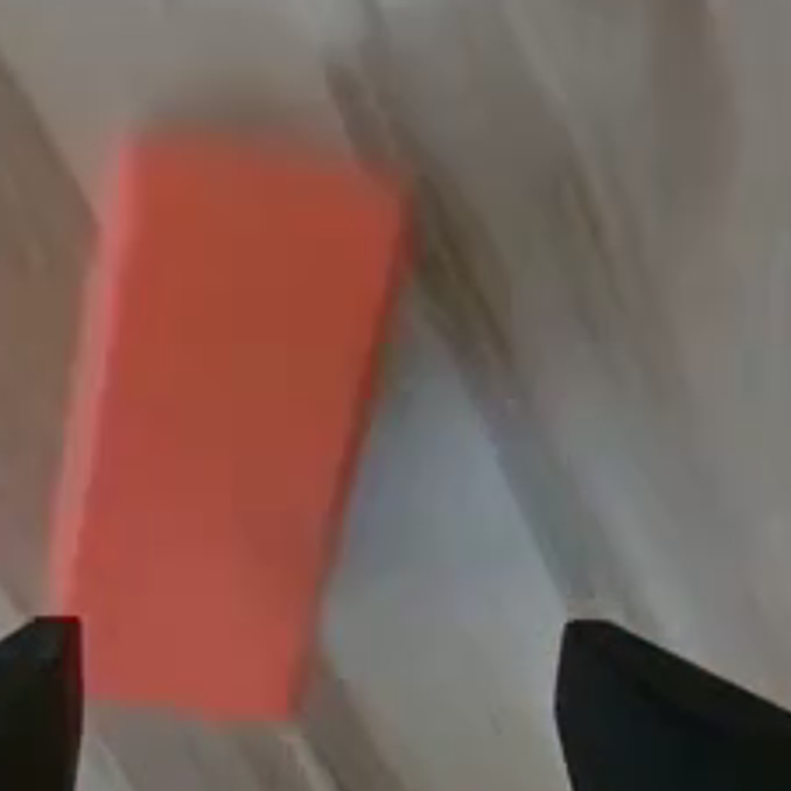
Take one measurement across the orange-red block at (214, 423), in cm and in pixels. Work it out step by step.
Physical span: about 3.2 cm
Edges: (71, 394), (359, 453)
Span in the image = sqrt((359 - 71)^2 + (453 - 394)^2) = 294 px
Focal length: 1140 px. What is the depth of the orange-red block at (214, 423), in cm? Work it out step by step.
Distance from the camera = focal length * physical span / span in the image = 1140 * 3.2 / 294 = 12.4 cm
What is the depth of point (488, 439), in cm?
15.5
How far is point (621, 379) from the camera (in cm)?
15.2
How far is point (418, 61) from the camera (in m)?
0.136
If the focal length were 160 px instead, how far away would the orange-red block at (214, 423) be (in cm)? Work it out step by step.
Distance from the camera = focal length * physical span / span in the image = 160 * 3.2 / 294 = 1.7 cm
